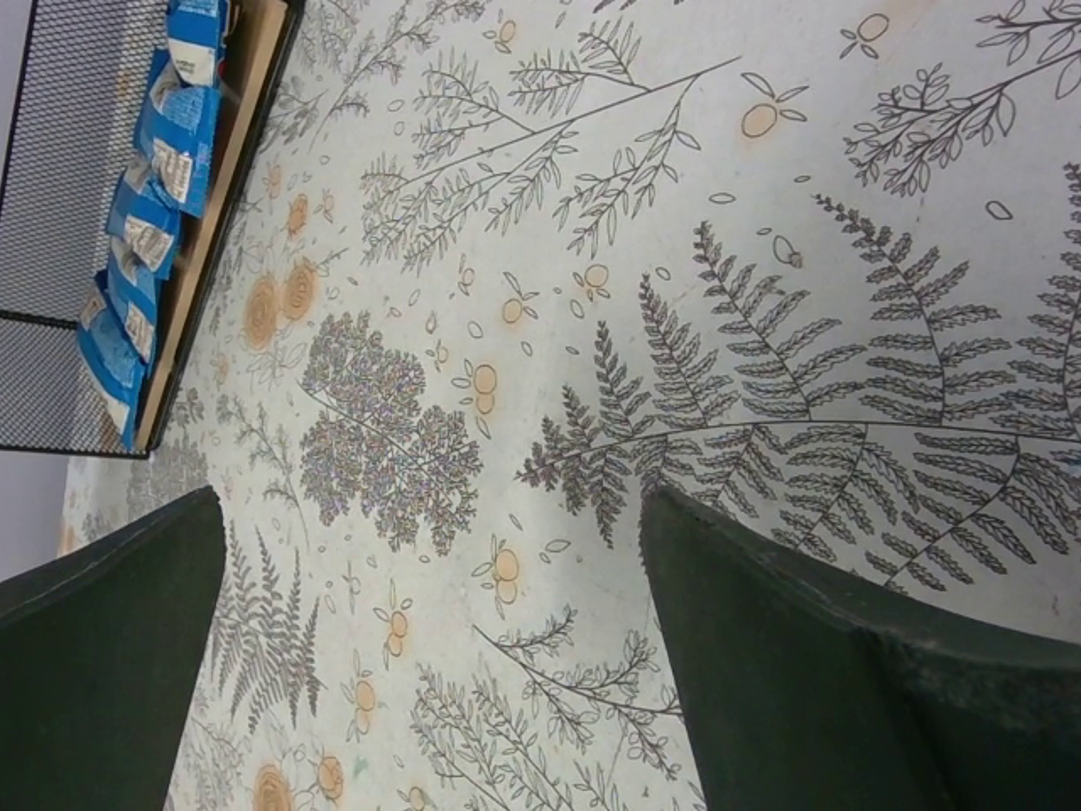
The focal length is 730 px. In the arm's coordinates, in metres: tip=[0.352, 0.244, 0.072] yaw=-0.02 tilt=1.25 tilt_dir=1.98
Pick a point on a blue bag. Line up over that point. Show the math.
Blue bag: pixel (114, 362)
Spot straight below the gripper: (636, 509)
Error right in the picture ≈ -0.359 m
Error up in the picture ≈ 0.103 m
Picture right, in the arm's axes = (cos(yaw), sin(yaw)) = (cos(-0.02), sin(-0.02)) = (1.000, -0.020)
Picture up, in the arm's axes = (-sin(yaw), cos(yaw)) = (0.020, 1.000)
Move = error right × picture right + error up × picture up = -0.359 × (1.000, -0.020) + 0.103 × (0.020, 1.000) = (-0.357, 0.110) m
New position = tip + move = (0.352, 0.244) + (-0.357, 0.110) = (-0.005, 0.354) m
Distance to move = √((-0.357)² + 0.110²) = 0.374 m
Lined up to begin with (within 0.02 m)? 0.374 ≥ 0.02, so no
